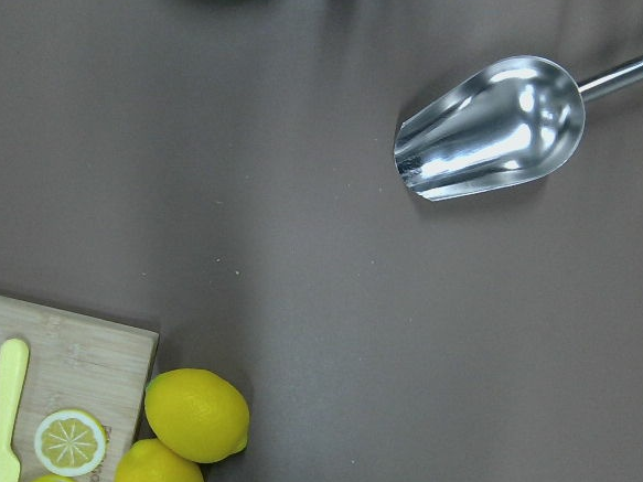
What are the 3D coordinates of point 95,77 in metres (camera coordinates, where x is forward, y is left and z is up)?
(0.427, 0.190, 0.137)

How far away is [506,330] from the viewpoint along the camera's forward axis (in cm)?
45.5

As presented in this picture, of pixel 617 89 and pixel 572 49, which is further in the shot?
pixel 572 49

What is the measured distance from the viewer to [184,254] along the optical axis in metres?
0.442

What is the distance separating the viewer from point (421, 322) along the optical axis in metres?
0.453

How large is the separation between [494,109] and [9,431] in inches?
18.97

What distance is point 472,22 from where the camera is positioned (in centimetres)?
43.2

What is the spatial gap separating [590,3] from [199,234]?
39.1cm

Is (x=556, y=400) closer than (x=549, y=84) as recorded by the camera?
No

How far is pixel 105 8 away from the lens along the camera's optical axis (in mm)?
423

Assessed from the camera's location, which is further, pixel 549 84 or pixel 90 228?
pixel 90 228

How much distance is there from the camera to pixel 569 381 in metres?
0.461

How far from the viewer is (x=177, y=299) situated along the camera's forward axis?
0.445 m

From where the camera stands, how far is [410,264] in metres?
0.448

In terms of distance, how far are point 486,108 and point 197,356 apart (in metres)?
0.322

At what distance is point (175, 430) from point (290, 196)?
0.209 metres

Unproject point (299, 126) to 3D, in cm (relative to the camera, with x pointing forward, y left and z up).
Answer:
(43.5, 1.9, 9.8)

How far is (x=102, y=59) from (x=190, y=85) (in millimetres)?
76

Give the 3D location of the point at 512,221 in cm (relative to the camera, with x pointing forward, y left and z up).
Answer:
(44.8, -16.8, 1.8)

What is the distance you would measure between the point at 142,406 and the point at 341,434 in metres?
0.174

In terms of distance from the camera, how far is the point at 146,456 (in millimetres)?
409
